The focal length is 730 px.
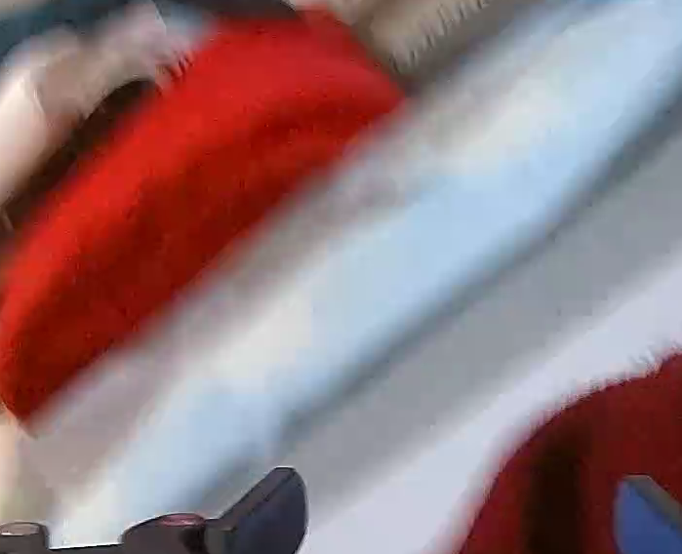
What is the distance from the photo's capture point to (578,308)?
0.432 meters

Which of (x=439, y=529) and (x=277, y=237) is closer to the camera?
(x=439, y=529)

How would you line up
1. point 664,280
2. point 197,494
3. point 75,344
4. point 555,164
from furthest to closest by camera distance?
point 75,344, point 197,494, point 555,164, point 664,280

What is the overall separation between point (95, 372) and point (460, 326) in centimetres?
43.7

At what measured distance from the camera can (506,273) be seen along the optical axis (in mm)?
509

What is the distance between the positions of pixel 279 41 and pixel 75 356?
0.395 m

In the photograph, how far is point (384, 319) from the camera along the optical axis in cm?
57.3

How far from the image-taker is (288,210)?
679mm

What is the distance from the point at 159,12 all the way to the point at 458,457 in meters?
0.635

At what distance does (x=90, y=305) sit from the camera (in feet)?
2.345

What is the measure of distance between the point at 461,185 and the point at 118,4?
1.572 feet

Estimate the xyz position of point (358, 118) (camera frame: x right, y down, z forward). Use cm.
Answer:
(1.4, -14.5, 65.8)

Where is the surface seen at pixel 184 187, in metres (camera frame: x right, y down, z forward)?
(-0.144, -0.081, 0.656)

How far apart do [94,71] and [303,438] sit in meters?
0.486

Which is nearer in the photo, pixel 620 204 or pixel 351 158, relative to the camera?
pixel 620 204

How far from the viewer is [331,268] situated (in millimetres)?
687

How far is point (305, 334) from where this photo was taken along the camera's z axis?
651mm

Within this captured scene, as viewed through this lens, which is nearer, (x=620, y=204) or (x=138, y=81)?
(x=620, y=204)

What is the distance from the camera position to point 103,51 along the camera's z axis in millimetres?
794

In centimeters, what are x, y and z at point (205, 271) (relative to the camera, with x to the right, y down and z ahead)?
(-13.3, -0.6, 70.8)

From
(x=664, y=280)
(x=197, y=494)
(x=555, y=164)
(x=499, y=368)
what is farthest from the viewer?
(x=197, y=494)

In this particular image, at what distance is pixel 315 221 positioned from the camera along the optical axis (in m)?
0.681

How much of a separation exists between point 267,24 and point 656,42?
1.438 feet
